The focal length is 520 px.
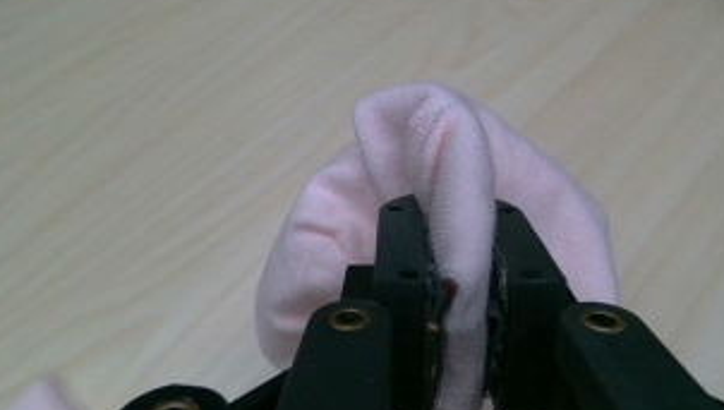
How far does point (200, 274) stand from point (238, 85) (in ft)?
0.396

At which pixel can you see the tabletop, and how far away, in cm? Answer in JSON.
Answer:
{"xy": [135, 80], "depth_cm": 31.5}

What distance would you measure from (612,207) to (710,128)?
0.076m

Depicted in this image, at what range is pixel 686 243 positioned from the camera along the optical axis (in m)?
0.214

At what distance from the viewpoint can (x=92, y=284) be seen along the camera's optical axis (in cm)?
23.6

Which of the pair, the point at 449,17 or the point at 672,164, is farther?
the point at 449,17

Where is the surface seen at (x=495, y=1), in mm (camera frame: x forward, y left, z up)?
(324, -84, 129)

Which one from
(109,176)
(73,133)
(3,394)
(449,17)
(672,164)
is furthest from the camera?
(449,17)

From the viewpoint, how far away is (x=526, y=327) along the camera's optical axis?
0.073 metres

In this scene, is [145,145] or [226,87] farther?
[226,87]

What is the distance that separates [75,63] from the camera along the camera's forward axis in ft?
1.082

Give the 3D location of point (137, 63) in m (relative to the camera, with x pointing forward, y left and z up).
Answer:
(0.323, 0.133, 0.085)

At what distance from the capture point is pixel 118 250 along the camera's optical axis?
245 millimetres

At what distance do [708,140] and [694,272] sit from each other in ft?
0.258

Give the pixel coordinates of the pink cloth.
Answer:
(459,183)

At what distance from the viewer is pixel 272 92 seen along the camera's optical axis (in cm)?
29.6

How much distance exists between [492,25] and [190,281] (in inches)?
8.81

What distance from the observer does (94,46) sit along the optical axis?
0.338m

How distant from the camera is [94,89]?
313mm
